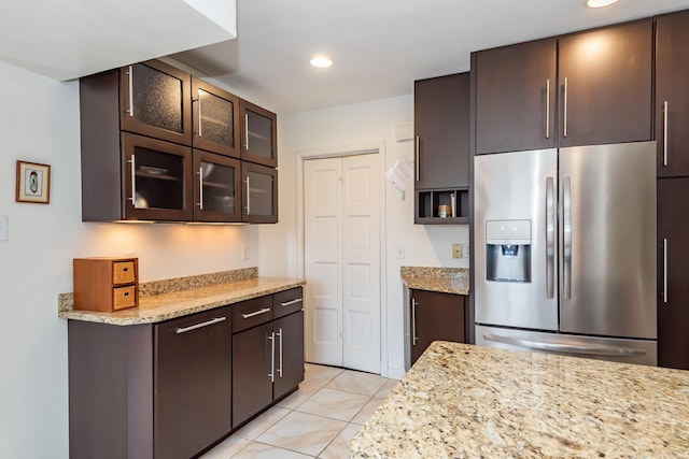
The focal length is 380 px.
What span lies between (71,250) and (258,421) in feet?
5.33

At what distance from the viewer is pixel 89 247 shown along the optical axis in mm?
2162

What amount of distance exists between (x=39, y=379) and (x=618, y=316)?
3.11 metres

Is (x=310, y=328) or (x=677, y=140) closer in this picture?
(x=677, y=140)

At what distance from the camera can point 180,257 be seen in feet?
8.93

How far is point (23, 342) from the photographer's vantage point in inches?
74.1

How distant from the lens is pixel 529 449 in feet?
2.41

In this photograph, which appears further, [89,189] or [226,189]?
[226,189]

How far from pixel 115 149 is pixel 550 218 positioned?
2.45 metres

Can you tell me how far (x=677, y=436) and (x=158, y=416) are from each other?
2030 mm

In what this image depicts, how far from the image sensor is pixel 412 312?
9.31ft

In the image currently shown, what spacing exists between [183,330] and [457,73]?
2558 millimetres

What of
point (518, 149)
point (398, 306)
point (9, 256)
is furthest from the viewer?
point (398, 306)

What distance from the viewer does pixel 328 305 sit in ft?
12.6

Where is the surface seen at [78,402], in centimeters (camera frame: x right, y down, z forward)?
(-141, 92, 204)

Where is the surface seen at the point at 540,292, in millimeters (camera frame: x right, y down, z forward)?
(1175, 380, 2297)

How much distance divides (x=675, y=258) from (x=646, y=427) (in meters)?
1.75

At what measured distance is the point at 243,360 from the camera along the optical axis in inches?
98.5

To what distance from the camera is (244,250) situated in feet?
11.0

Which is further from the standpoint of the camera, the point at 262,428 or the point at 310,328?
the point at 310,328

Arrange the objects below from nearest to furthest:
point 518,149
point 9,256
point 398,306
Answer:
point 9,256, point 518,149, point 398,306

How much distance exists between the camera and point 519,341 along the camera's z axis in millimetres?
2326

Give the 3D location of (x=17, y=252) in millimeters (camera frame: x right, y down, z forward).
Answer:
(-1588, 110, 1867)
